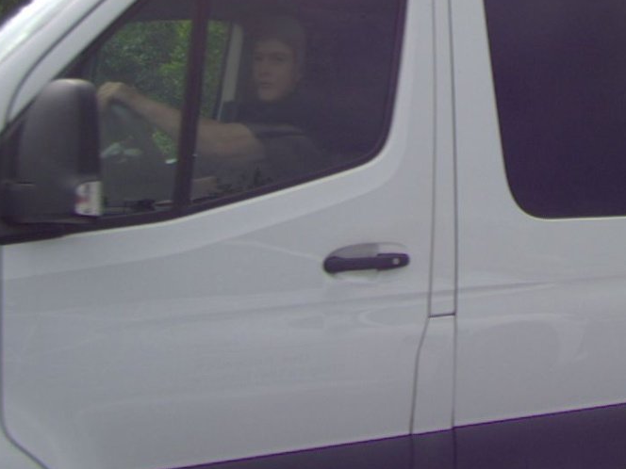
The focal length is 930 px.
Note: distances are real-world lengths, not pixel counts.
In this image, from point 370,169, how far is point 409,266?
0.28 m

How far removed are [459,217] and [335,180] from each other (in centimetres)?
37

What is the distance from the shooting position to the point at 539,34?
266 centimetres

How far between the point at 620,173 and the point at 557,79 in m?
0.38

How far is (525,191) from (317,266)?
0.60 m

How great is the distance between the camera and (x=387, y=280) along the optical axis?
2517 millimetres

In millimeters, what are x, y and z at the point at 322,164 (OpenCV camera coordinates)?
(35, -184, 2556)

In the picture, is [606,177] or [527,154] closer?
[527,154]

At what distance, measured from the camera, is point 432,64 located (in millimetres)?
2630

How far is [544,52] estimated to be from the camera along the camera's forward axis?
2903 millimetres

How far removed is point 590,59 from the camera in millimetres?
2978

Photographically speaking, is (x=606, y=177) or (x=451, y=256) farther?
(x=606, y=177)

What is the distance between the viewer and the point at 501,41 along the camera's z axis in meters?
2.64

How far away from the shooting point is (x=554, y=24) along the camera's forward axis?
108 inches

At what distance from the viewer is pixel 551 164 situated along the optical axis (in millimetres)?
2729

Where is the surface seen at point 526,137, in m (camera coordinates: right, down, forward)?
(0.58, -0.25, 2.44)

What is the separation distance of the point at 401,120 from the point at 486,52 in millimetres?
339

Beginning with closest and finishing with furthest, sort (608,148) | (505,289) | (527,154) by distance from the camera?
(527,154)
(505,289)
(608,148)

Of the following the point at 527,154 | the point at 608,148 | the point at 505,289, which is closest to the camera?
the point at 527,154

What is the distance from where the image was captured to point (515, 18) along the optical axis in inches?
106

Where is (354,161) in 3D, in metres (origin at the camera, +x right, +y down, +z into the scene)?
(0.12, -0.20, 2.62)

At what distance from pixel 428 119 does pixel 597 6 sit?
713 mm

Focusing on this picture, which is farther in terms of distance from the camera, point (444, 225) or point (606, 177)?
point (606, 177)
